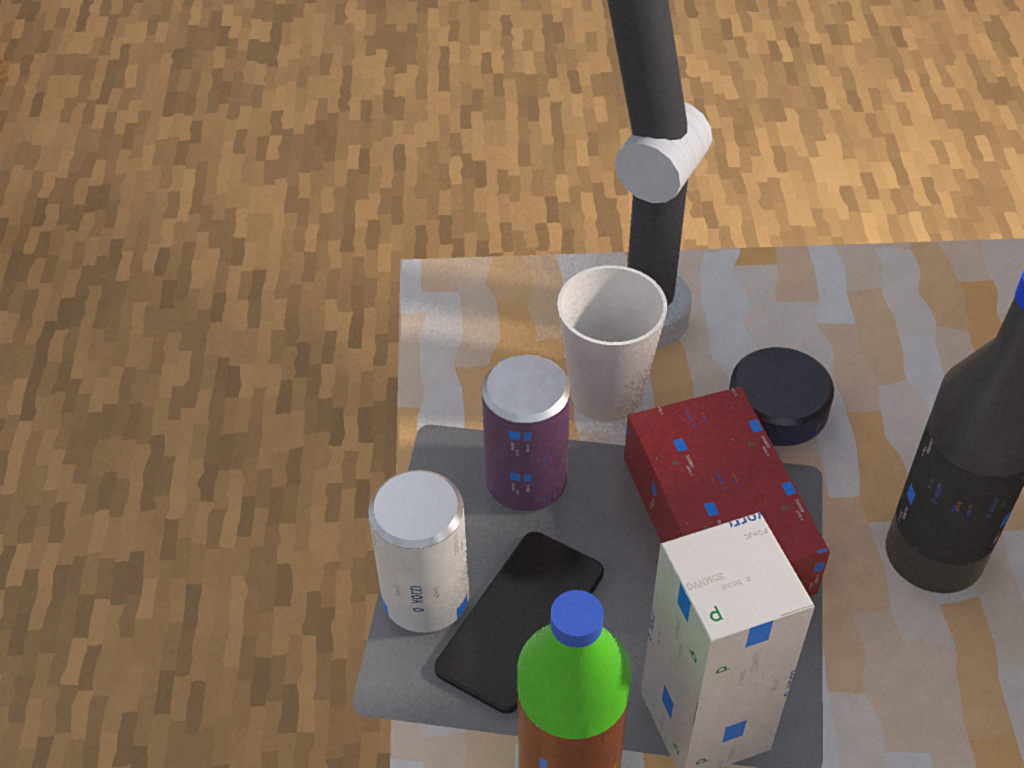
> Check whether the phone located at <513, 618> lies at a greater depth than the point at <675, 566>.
Yes.
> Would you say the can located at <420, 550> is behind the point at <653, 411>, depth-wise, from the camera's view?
No.
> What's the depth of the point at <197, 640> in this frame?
180.2 centimeters.
